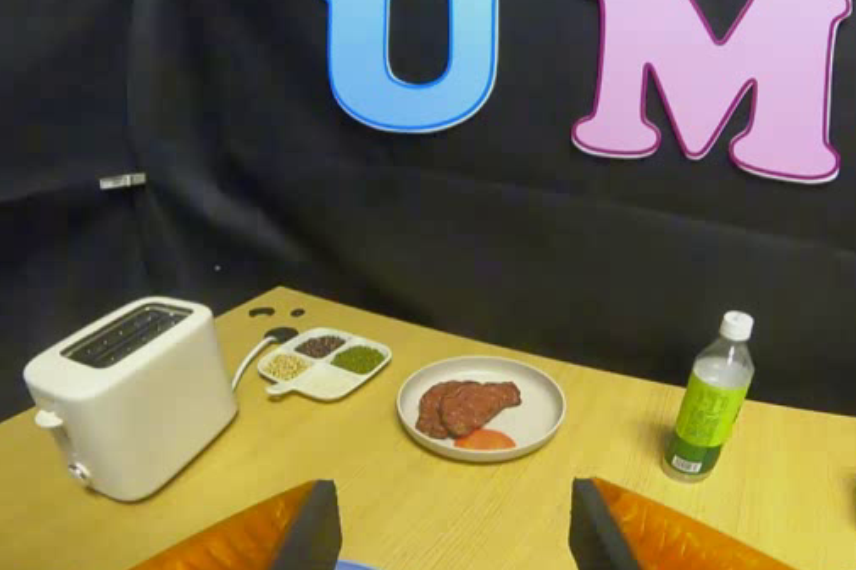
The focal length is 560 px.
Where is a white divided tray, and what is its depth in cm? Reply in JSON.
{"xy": [322, 380], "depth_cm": 69.4}
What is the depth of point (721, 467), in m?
0.54
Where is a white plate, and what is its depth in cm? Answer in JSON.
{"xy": [526, 423], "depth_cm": 63.3}
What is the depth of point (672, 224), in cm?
69.7
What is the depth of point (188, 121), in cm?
100.0
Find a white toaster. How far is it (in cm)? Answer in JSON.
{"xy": [127, 380], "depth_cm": 42.6}
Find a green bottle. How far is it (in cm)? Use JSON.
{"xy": [722, 368], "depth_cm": 47.5}
